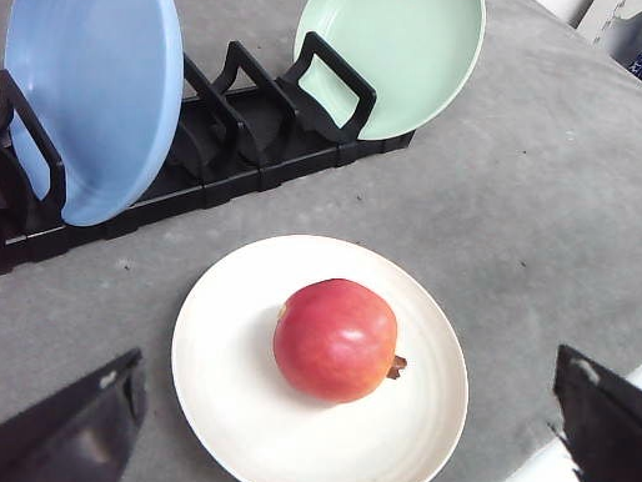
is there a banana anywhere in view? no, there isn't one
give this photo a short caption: pomegranate on a plate by a dish rack
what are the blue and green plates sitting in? the blue and green plates are in a black rack.
How far away does point (138, 361) sit from the point where this was shot? No need to be exact. Reply in plain English. 118mm from the camera.
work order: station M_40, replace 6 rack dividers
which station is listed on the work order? the work order lists station M_40.
